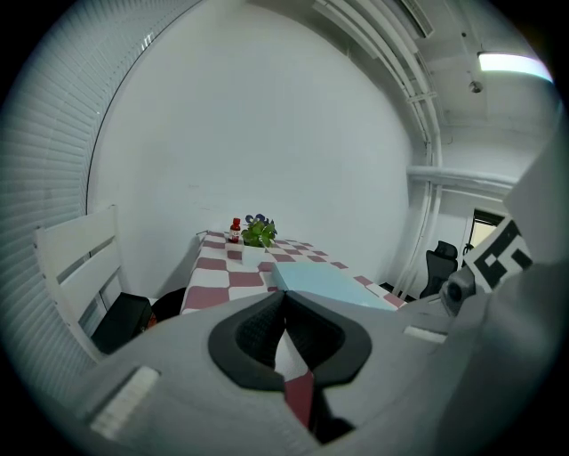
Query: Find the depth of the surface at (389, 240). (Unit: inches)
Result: Approximately 63.2 in
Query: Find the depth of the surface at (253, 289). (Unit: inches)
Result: Approximately 11.4 in
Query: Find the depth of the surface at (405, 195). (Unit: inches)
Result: Approximately 62.7 in
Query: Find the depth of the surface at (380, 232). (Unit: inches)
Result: Approximately 54.8 in
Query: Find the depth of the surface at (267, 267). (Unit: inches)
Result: Approximately 16.1 in
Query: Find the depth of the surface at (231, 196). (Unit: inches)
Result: Approximately 25.0 in
